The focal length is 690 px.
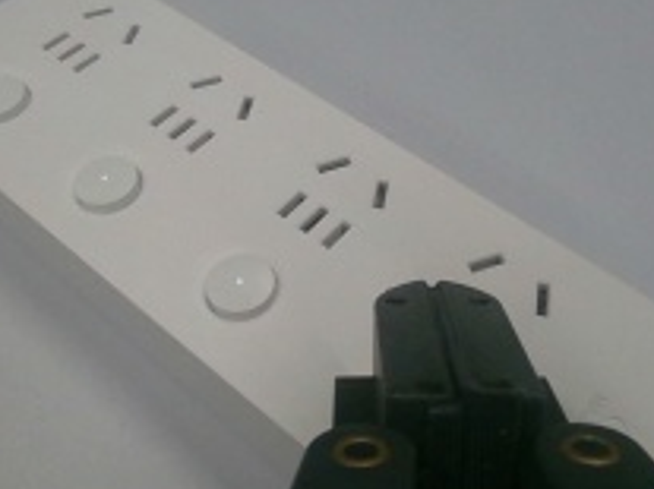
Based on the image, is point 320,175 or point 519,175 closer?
point 320,175

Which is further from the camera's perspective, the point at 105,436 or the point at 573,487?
the point at 105,436

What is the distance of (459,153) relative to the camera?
7.87 inches

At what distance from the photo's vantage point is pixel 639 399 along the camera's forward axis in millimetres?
122

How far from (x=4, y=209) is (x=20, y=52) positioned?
0.04 metres

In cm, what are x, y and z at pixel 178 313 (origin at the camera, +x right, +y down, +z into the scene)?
(-2.9, 1.4, 13.8)

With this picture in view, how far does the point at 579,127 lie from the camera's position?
20.4cm

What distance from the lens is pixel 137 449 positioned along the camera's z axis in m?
0.15

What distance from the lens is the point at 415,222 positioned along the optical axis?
147 millimetres

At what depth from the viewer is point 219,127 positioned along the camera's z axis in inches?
6.53

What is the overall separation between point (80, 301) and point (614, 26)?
0.19 meters

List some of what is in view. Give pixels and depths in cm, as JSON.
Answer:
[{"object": "white power strip", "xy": [210, 184], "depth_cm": 15.6}]

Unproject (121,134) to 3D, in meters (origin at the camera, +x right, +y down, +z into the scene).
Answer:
(-0.048, -0.026, 0.166)

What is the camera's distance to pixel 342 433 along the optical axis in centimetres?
7.2

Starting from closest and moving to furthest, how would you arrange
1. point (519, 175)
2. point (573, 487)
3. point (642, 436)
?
1. point (573, 487)
2. point (642, 436)
3. point (519, 175)

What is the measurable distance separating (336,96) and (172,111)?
62 millimetres

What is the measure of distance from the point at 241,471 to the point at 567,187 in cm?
11.6

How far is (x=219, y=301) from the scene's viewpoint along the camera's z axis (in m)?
0.14
